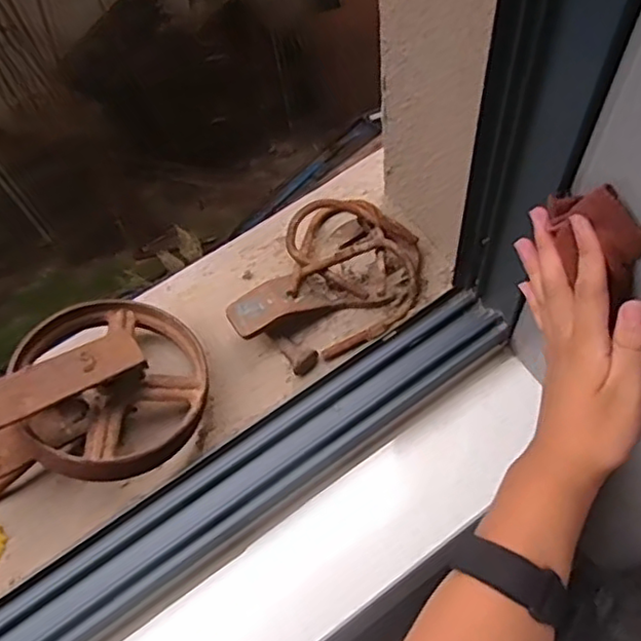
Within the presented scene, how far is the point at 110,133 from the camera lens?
7.273ft

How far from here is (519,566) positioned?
1.215 ft

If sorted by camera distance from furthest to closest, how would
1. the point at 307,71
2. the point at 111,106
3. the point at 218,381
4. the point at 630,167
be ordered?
the point at 307,71 > the point at 111,106 > the point at 218,381 > the point at 630,167

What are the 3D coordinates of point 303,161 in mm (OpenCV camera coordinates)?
(-63, -624, 2546)

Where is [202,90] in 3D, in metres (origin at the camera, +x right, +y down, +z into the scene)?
(-0.407, -0.803, 2.281)

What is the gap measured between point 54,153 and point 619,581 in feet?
6.665

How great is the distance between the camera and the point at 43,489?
2.169 ft

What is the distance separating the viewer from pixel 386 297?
0.680 meters

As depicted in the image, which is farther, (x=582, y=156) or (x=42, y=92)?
(x=42, y=92)

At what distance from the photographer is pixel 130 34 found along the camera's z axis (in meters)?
2.046

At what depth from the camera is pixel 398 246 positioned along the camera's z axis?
69.0cm

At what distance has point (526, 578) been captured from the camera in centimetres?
37.0

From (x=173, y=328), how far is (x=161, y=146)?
70.21 inches

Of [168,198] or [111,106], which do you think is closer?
[111,106]

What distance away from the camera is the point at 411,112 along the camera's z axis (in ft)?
1.913

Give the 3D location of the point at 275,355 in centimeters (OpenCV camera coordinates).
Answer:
(-4.6, 3.6, 69.2)

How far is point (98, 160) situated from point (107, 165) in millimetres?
34

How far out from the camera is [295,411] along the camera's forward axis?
0.705m

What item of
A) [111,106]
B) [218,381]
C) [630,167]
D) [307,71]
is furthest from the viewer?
[307,71]

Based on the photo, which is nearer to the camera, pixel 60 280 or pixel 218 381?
pixel 218 381

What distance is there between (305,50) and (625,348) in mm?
2202

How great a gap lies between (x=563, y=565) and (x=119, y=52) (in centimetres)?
208.7

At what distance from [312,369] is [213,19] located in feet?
6.054
